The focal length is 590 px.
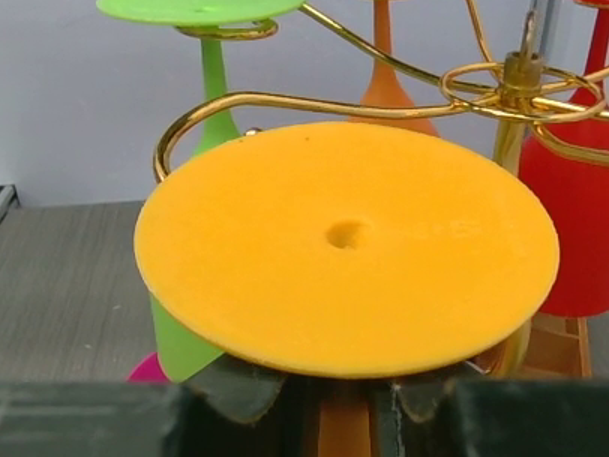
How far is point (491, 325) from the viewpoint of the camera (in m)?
0.09

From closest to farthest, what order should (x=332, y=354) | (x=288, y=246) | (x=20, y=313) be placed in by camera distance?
(x=332, y=354), (x=288, y=246), (x=20, y=313)

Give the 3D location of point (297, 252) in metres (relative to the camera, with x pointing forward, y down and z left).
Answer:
(0.101, 0.004, 0.001)

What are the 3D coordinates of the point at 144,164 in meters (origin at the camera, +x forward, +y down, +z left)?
(0.830, -0.089, 0.219)

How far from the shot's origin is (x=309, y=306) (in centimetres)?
9.0

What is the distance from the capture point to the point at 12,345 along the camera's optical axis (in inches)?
22.39

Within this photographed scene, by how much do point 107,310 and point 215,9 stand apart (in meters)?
0.46

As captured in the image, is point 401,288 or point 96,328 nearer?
point 401,288

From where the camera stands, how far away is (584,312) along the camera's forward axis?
30.4cm

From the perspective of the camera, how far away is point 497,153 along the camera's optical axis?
0.699ft

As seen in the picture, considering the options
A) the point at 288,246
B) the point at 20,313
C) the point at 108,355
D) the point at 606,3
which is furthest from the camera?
the point at 20,313

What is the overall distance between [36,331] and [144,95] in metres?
0.34

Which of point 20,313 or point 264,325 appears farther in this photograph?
point 20,313

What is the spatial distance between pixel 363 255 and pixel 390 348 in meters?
0.02

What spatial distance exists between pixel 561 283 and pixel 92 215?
0.62 metres

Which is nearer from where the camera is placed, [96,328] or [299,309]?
[299,309]

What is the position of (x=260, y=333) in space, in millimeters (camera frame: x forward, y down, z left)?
(86, 15, 6)

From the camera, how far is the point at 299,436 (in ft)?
0.28

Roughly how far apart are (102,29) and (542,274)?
74.5 cm

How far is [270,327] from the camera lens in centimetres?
8.7

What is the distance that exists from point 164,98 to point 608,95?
0.55 metres

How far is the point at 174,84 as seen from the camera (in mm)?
777

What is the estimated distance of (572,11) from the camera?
0.71 meters
